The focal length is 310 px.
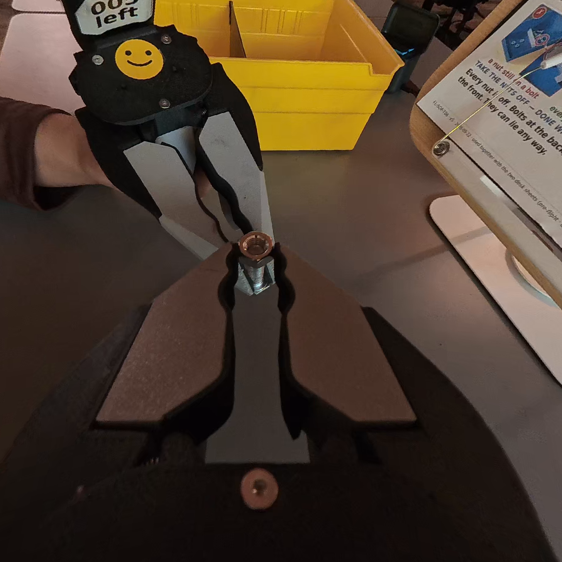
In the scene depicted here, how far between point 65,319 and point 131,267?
63 millimetres

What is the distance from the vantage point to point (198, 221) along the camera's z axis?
0.162 m

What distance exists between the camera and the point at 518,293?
0.308 meters

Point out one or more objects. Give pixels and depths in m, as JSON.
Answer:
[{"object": "yellow divided bin", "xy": [308, 112], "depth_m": 0.327}, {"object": "nut", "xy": [256, 245], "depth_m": 0.149}, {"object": "threaded shank", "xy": [254, 273], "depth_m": 0.159}]

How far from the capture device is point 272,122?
33.0cm

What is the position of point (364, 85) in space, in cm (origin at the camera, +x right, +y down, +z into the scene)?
(8.1, -19.5, 31.2)

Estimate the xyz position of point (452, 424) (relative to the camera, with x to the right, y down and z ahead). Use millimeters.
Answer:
(34, 29, 67)

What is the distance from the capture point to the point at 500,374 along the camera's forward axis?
26.3 cm

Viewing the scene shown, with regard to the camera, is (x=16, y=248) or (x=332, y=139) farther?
(x=332, y=139)

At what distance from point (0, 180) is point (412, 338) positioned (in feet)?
1.184

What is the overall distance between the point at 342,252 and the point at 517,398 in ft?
0.575

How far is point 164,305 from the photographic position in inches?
3.65

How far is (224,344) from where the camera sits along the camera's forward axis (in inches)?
3.19

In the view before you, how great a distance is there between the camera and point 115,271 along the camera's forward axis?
252 millimetres

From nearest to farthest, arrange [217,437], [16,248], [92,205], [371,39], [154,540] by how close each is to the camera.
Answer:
[154,540] < [217,437] < [16,248] < [92,205] < [371,39]

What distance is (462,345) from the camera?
10.69 inches

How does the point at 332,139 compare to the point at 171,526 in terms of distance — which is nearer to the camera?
the point at 171,526

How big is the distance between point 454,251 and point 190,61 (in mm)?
291
